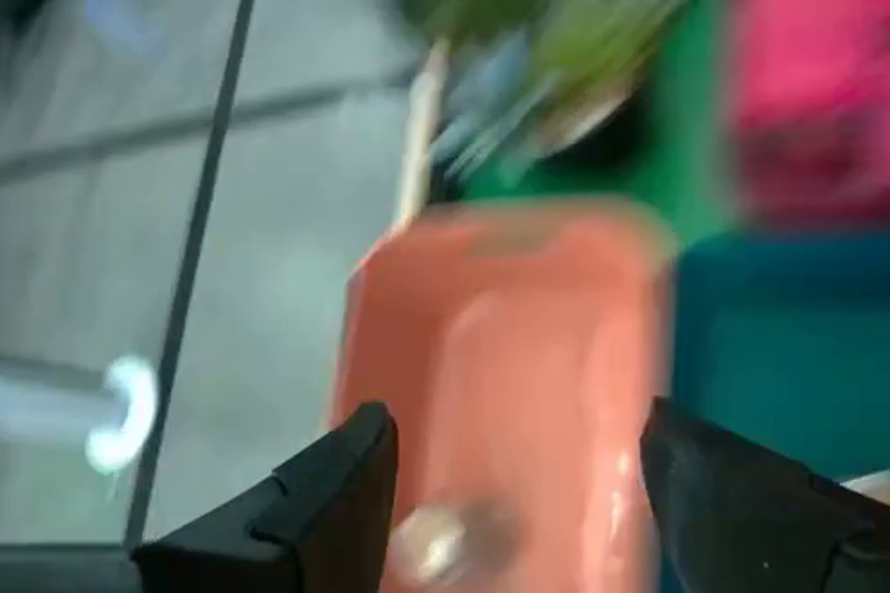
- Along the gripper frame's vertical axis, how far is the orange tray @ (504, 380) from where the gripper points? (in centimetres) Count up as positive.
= -7.5
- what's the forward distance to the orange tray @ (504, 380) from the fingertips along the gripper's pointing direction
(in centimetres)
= 18.6
